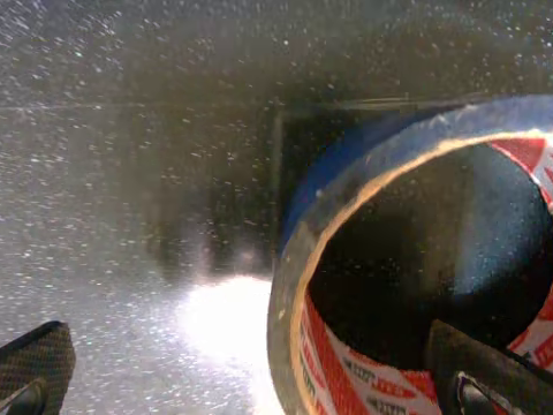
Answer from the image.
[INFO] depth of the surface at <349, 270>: 13 cm
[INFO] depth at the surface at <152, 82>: 12 cm
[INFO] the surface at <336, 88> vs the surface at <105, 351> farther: The surface at <105, 351>
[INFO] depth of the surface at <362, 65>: 11 cm
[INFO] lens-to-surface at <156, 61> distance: 12 cm
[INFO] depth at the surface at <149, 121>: 12 cm
